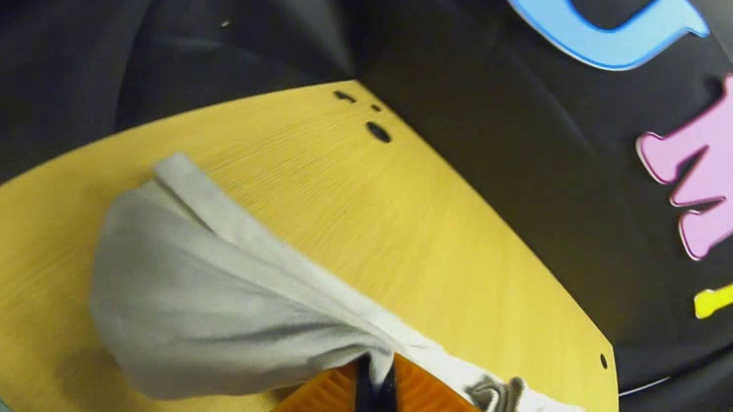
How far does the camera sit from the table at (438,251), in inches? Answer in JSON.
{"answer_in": 16.1}
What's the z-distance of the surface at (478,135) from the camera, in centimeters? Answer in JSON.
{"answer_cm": 56.1}
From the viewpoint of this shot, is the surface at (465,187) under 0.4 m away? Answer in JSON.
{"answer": false}
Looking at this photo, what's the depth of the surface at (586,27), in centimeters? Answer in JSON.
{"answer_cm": 32.5}
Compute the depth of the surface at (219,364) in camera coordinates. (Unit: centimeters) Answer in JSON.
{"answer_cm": 12.5}
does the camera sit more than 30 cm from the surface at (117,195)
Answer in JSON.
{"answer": false}
